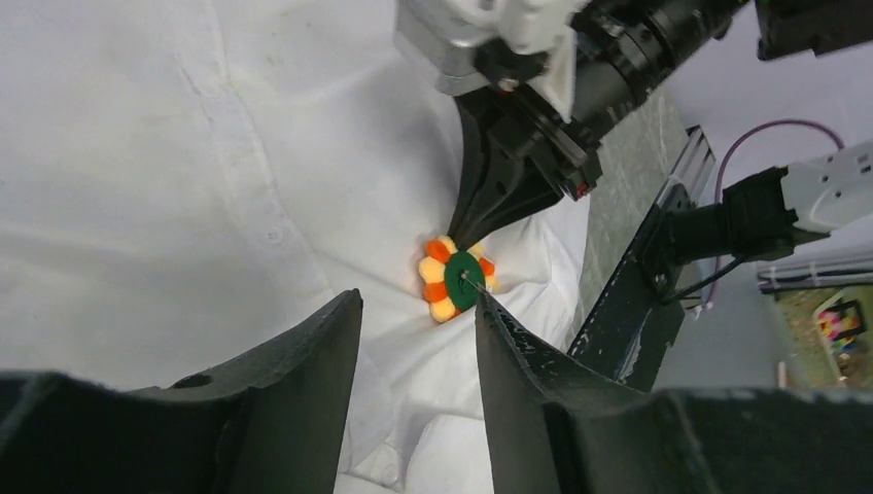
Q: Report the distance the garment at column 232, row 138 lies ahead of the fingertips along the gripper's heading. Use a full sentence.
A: Depth-wise, along the approach, the garment at column 232, row 138 lies in front of the fingers by 10.9 centimeters.
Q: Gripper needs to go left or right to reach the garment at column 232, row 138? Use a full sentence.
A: Relative to my fingers, the garment at column 232, row 138 is on my left.
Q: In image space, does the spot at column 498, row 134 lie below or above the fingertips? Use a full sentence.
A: The spot at column 498, row 134 appears above the fingertips in the frame.
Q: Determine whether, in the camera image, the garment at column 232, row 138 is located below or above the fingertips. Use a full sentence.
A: In the camera image, the garment at column 232, row 138 is above the fingertips.
